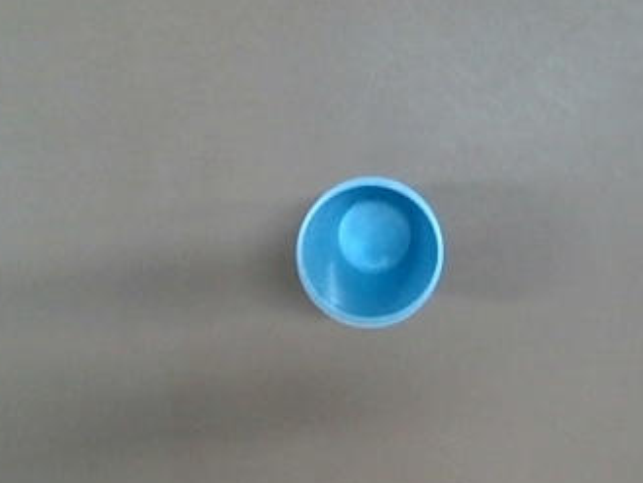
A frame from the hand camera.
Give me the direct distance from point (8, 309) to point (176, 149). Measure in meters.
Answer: 0.159
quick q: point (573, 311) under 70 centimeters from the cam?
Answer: Yes.
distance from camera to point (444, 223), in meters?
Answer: 0.494
